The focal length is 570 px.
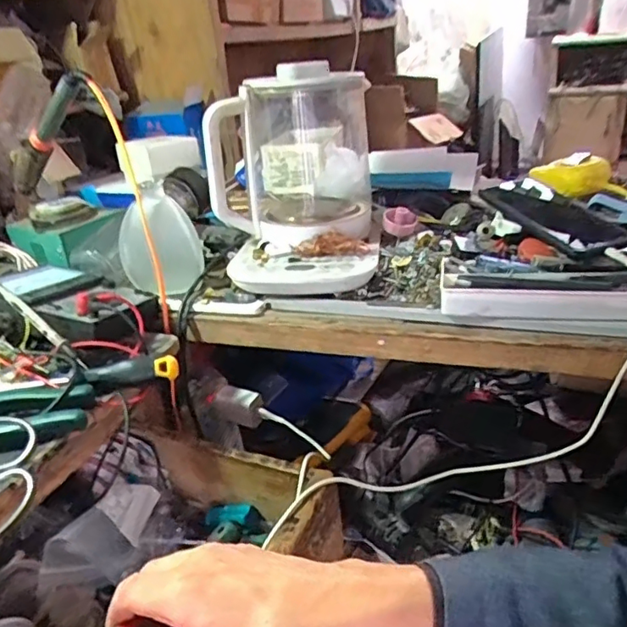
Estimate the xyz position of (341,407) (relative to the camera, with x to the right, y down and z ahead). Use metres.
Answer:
(0.047, 0.160, 0.969)

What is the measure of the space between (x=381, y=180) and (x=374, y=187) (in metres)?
0.01

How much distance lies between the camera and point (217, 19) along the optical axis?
0.99 meters

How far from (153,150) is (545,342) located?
58.6 cm

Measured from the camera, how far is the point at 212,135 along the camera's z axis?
0.62 metres

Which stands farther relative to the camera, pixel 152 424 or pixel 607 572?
pixel 152 424

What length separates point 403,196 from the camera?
73.7cm

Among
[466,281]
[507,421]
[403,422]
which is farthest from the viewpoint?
[403,422]

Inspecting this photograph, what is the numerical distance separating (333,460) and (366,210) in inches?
15.97

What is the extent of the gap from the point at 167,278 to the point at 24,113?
0.37 meters

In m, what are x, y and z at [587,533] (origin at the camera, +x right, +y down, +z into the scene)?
(0.346, 0.278, 0.722)

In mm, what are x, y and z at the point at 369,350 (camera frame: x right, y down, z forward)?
(57, 37, 574)

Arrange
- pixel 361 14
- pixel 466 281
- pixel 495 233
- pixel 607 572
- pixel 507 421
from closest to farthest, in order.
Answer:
pixel 607 572 → pixel 466 281 → pixel 495 233 → pixel 507 421 → pixel 361 14

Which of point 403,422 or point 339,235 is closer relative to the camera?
point 339,235

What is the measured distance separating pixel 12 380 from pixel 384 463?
0.55 metres

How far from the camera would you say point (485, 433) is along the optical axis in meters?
0.83

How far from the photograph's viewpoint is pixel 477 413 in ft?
2.80

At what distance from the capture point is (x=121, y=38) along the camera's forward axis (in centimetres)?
109.1

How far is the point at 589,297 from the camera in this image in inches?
19.90

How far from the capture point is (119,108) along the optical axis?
1.01 metres

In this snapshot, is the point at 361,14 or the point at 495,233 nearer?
the point at 495,233

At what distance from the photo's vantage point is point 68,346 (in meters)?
0.54
